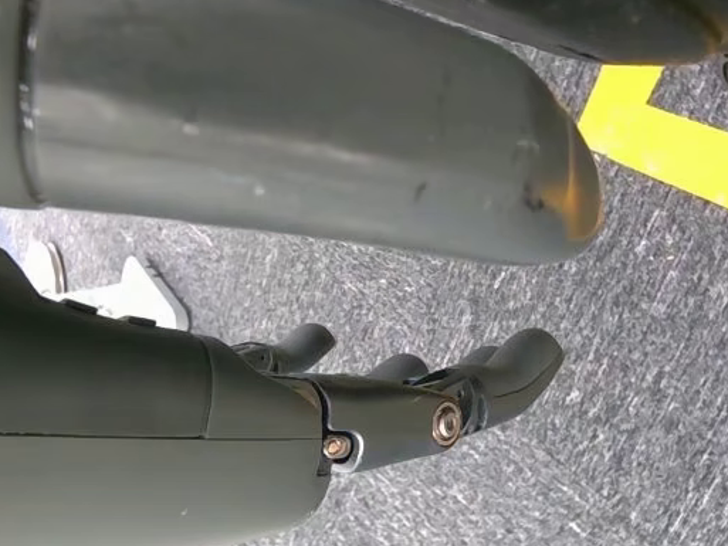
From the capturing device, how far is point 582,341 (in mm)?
614

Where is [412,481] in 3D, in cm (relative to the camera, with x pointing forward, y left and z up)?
(79.7, -6.4, -27.2)

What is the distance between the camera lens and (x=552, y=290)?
24.88 inches

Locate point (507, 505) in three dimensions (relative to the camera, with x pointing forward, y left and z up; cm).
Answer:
(69.4, -16.5, -26.7)

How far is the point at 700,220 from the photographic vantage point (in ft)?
1.72

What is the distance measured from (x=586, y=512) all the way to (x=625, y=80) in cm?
43.6

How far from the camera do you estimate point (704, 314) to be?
1.733ft

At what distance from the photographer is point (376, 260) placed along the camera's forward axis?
0.81 metres

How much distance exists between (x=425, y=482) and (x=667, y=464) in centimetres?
31.4

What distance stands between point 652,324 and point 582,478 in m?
0.18

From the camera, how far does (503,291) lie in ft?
2.22

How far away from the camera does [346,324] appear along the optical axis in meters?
0.86

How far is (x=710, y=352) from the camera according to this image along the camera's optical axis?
0.53 m

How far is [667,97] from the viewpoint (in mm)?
536

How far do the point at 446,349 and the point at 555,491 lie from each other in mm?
199

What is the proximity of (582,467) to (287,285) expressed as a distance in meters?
0.51

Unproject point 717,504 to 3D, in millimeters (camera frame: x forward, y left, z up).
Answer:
(533, -317, -208)

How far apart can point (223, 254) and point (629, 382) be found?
719mm
